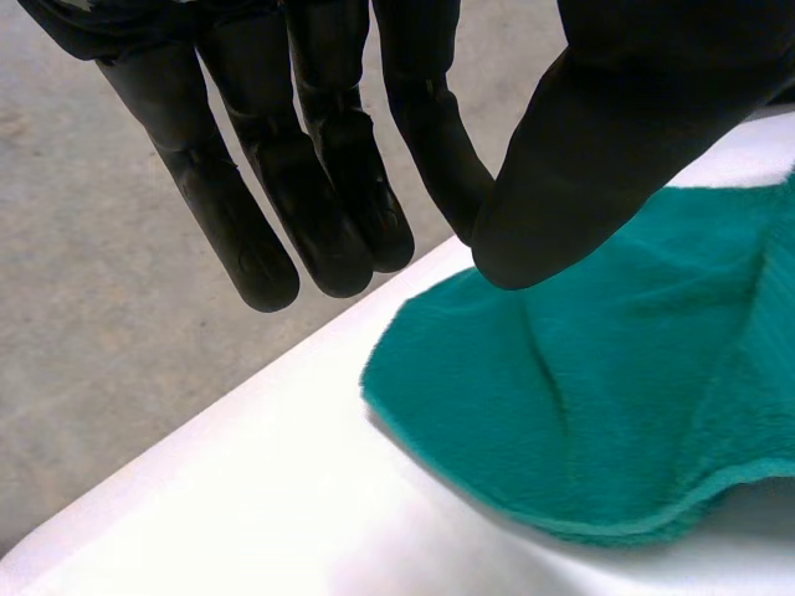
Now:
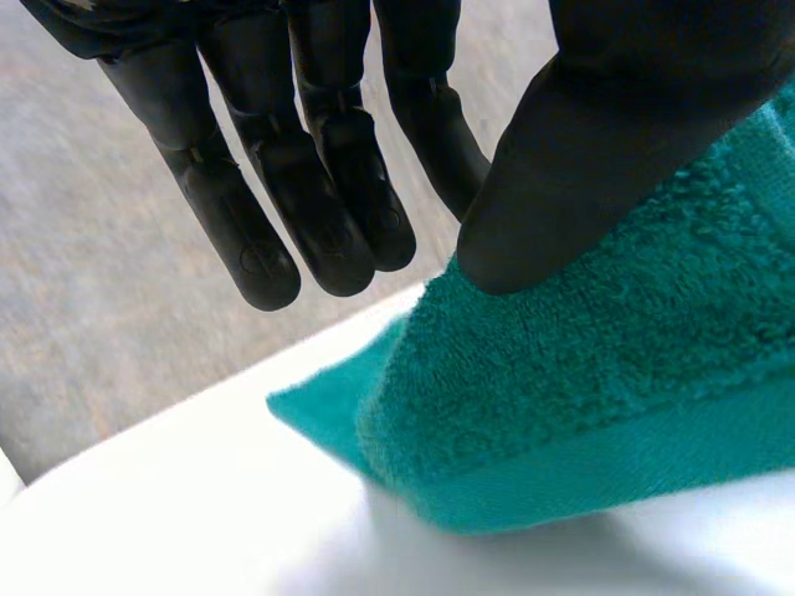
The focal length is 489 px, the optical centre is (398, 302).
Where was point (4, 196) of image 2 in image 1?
out of view
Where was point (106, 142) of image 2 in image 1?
[6, 242]
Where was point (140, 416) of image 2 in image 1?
[91, 482]
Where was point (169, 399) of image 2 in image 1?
[115, 462]
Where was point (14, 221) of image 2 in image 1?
out of view
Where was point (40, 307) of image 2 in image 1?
out of view
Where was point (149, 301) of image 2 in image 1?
[80, 380]
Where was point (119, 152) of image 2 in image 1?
[22, 249]
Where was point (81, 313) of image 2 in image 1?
[15, 403]
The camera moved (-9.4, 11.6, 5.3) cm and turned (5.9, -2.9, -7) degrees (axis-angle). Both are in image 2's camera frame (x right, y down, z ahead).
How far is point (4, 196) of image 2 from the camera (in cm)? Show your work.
Same point in image 1: out of view, so can't triangulate
Depth ≈ 51.0 cm
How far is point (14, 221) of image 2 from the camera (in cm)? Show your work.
Same point in image 1: out of view, so can't triangulate
Depth ≈ 51.4 cm
